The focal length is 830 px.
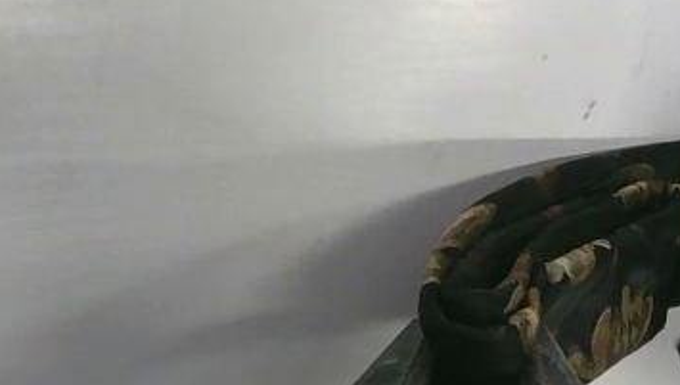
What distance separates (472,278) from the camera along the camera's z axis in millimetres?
140

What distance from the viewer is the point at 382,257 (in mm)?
178

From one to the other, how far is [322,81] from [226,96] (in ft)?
0.062

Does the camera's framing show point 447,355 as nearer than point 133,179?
Yes

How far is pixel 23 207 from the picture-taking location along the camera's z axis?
0.481 ft

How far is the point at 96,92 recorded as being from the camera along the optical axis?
149 mm

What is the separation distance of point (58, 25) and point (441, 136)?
2.97 inches

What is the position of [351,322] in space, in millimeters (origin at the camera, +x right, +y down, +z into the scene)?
(3, 27, 177)

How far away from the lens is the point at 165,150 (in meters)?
0.155

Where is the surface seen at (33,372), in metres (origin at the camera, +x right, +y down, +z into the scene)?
(-0.050, 0.031, 0.151)

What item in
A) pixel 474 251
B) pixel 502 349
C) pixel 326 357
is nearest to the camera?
pixel 502 349

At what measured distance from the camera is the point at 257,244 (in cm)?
16.5

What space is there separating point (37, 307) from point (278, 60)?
5.9 centimetres

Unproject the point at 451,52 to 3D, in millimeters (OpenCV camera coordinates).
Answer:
(24, -30, 178)

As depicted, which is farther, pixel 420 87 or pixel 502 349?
pixel 420 87

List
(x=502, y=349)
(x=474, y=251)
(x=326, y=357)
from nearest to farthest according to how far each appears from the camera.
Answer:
1. (x=502, y=349)
2. (x=474, y=251)
3. (x=326, y=357)

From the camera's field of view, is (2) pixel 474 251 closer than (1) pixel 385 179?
Yes

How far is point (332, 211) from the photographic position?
6.74 inches

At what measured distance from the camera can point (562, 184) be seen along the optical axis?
0.578 feet

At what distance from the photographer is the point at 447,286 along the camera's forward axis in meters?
0.135

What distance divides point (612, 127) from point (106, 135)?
0.118 metres

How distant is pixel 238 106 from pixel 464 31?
0.170 feet

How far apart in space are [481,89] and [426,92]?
0.047ft
